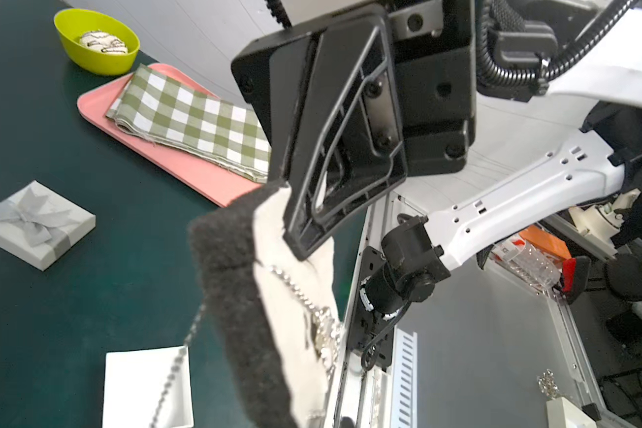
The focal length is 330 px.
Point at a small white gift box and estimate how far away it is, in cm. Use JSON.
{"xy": [36, 224], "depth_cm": 33.9}
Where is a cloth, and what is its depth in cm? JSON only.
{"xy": [164, 112], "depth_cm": 53.8}
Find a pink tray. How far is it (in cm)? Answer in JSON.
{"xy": [203, 175], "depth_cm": 51.1}
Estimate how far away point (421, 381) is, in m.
0.49
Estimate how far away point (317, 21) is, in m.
0.13
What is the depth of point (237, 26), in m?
0.61
